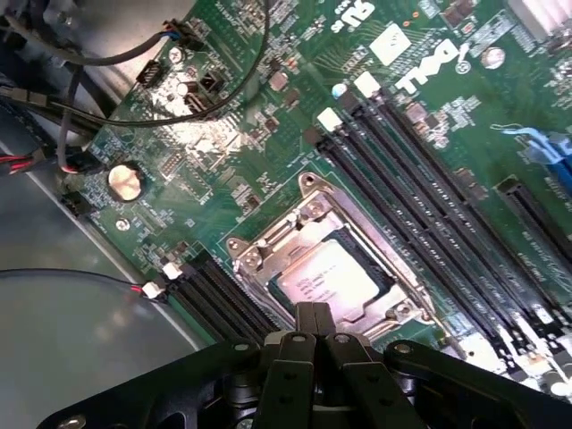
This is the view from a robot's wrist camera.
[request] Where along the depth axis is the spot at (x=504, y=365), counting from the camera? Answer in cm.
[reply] 18.6 cm
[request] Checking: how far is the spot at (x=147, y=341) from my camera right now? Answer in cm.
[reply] 19.8 cm
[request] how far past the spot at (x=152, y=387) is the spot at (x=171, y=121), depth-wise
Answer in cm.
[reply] 7.5 cm
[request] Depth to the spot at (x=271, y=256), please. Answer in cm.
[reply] 18.8 cm
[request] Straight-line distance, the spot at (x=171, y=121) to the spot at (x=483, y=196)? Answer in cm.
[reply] 14.7 cm
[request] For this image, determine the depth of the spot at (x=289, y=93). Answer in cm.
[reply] 16.6 cm
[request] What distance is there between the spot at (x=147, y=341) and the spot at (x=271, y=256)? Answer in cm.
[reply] 8.7 cm
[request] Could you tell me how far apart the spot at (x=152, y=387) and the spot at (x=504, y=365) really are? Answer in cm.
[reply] 18.4 cm
